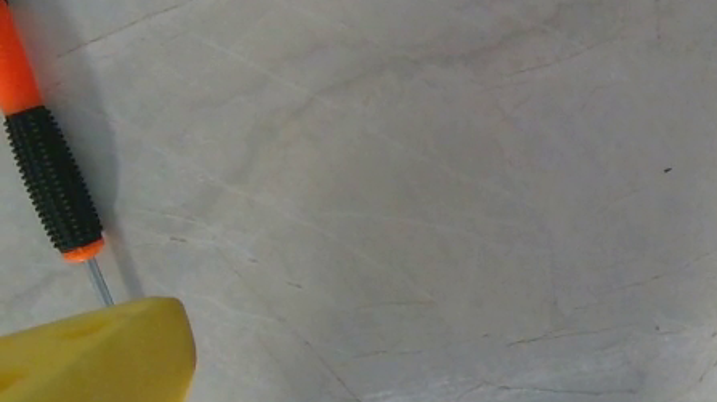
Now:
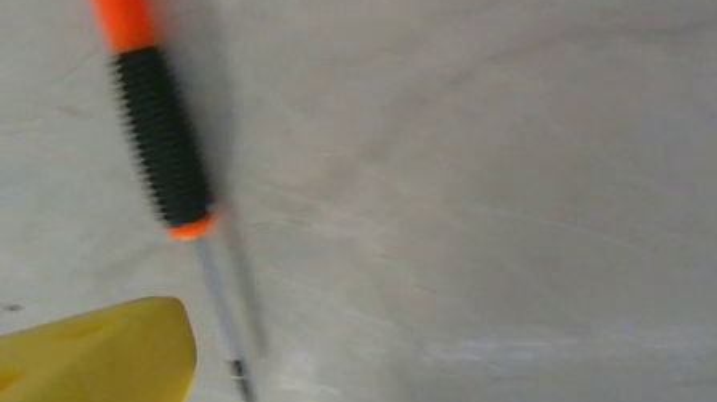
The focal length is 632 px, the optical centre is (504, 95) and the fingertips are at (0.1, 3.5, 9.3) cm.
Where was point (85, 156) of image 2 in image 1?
out of view
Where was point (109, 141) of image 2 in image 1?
[6, 190]
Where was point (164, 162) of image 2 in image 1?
[56, 198]
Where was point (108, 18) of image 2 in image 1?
[2, 89]
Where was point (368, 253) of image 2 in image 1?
[240, 260]
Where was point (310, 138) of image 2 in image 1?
[182, 169]
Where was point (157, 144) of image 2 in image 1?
[50, 184]
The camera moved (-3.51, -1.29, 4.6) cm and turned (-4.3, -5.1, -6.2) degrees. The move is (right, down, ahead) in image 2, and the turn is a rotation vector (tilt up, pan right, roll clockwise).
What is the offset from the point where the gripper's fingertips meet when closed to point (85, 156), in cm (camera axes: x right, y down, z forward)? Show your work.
In image 1: out of view, so can't triangulate
Estimated depth ≈ 15.3 cm
Right of the camera ≈ -10.3 cm
Down from the camera ≈ 1.5 cm
Offset = (right, down, depth) - fingertips = (-10.3, 1.5, 15.3) - (0.1, 3.5, 9.3) = (-10.4, -2.0, 6.0) cm
Between the fingers? no
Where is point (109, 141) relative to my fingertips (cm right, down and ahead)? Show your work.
In image 1: (6, 190)
Lens distortion: small
Without the rotation = (6, 190) rotated by (4.3, 5.1, 6.2) degrees = (89, 90)
Parallax in y = 90 - 141 = -51 px
Pixels from centre = 90 - 95 = -5 px
Depth = (focal length · move down - pixels from centre · move ahead) / parallax = (632 · (-1.29) - (-5) · 4.6) / (-51) = (-815.28 - (-23)) / (-51) = -792.28 / (-51) = 15.5 cm
Right of the camera = (x - centre x) · depth / focal length = (109 - 504) · 15.5 / 632 = -9.7 cm
Down from the camera = (y - centre y) · depth / focal length = (141 - 95) · 15.5 / 632 = 1.1 cm
Offset = (right, down, depth) - fingertips = (-9.7, 1.1, 15.5) - (0.1, 3.5, 9.3) = (-9.8, -2.4, 6.2) cm
Between the fingers? no
